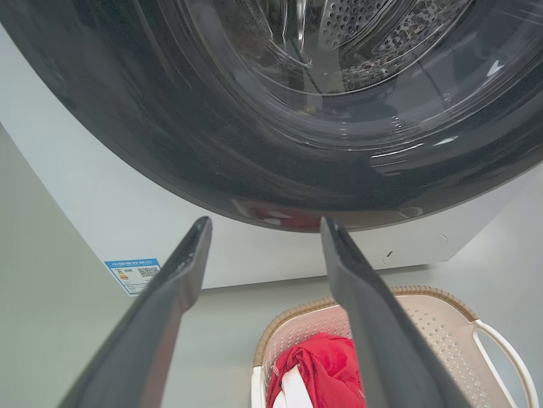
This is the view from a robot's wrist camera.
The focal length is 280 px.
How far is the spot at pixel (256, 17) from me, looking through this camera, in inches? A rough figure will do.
That's 9 inches.

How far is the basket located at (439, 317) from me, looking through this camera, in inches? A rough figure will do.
That's 15 inches.

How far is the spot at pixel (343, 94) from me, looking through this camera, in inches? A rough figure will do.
That's 11 inches.

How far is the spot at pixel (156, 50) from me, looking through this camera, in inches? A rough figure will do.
That's 8 inches.

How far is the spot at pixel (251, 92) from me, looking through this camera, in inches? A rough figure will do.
That's 10 inches.

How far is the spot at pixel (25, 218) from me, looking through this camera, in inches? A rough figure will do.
That's 23 inches.

